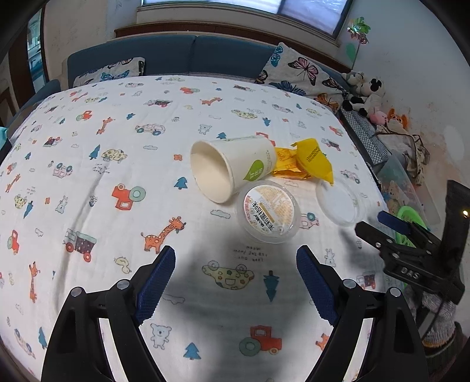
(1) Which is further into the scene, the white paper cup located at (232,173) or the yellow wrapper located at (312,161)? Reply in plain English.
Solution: The farther one is the yellow wrapper.
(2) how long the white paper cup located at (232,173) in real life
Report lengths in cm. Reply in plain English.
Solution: I make the white paper cup located at (232,173) about 9.9 centimeters.
